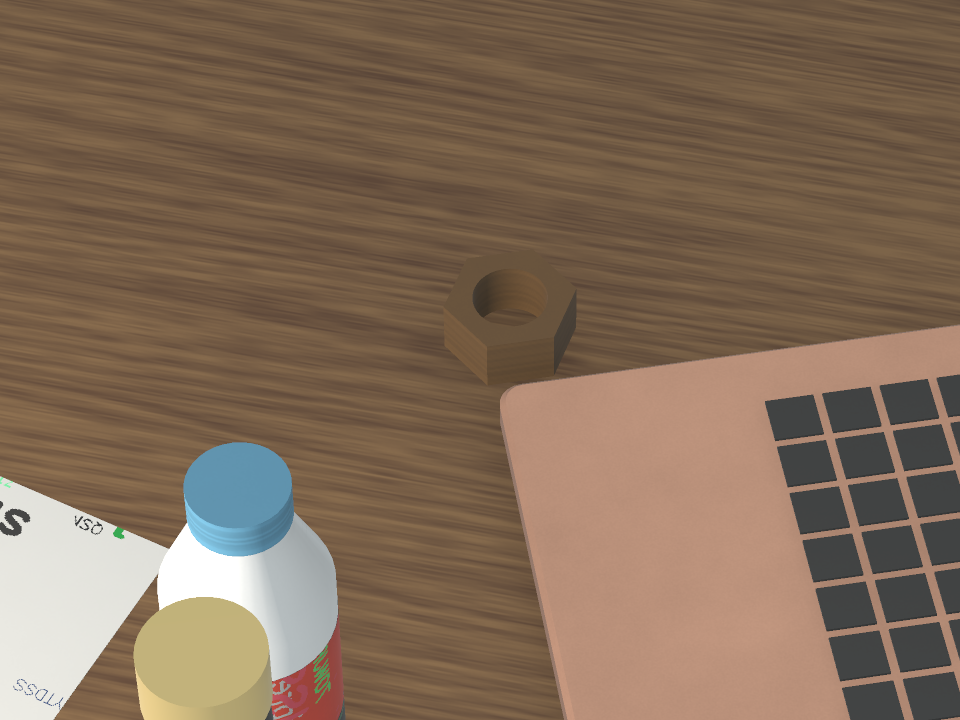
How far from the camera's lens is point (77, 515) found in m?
1.290

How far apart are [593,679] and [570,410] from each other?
10.6 cm

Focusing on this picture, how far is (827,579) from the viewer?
4.120 feet

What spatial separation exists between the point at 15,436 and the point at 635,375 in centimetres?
20.3

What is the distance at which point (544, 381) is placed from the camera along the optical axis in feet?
4.294

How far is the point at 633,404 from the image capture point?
1.302 m

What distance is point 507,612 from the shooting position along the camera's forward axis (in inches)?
49.79

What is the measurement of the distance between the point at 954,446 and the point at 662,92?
0.622 ft

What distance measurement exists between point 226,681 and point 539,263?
18.24 inches

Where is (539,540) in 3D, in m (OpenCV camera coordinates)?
(0.019, 0.057, 1.267)

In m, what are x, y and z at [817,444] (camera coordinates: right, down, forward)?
(0.108, 0.027, 1.289)

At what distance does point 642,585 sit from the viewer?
1.256 meters

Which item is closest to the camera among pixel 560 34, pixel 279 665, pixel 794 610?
pixel 279 665

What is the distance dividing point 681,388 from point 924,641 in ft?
0.408

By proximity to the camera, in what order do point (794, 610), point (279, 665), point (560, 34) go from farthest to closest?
1. point (560, 34)
2. point (794, 610)
3. point (279, 665)

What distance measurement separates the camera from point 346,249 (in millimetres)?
1361

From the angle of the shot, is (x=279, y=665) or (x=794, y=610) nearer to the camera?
(x=279, y=665)

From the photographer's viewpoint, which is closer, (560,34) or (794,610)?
(794,610)

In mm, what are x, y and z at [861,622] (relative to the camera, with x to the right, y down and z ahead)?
(118, 81, 1245)

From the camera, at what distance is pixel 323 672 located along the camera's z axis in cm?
115.6

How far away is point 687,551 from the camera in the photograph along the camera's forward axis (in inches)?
49.76

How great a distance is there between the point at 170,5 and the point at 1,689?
29.8 cm
